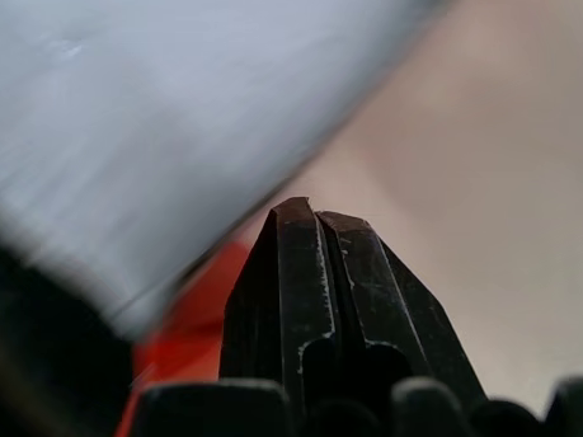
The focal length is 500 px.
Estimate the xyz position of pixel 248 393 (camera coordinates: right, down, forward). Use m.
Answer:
(-0.005, 0.020, 0.059)

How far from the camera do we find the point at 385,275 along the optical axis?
74mm

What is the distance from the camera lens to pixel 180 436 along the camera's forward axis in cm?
5.4

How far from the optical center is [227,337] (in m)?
0.069

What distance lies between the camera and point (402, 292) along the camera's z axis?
0.073m

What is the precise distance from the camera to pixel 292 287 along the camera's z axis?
0.227ft

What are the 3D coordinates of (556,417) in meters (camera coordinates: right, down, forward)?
(0.030, 0.022, 0.058)

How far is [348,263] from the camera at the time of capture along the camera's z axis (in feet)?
0.247

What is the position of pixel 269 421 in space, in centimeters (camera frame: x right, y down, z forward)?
(-0.2, 2.2, 5.6)

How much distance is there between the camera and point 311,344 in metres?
0.063

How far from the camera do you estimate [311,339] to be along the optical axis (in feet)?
0.206

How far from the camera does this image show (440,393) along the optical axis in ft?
0.200
